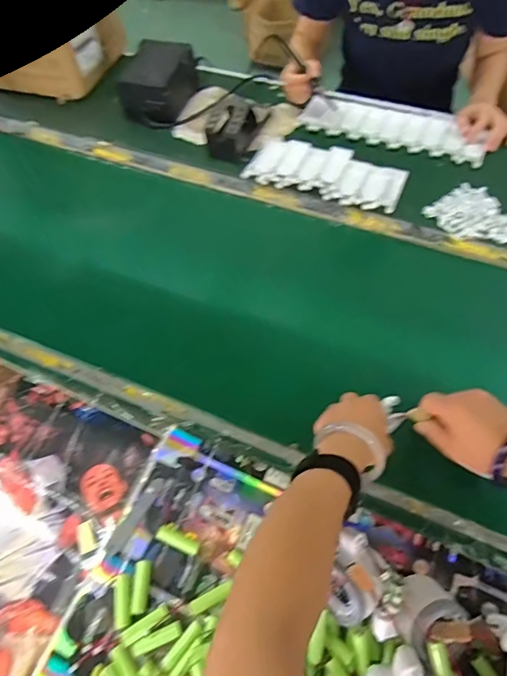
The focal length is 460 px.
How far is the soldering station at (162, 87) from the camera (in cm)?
96.2
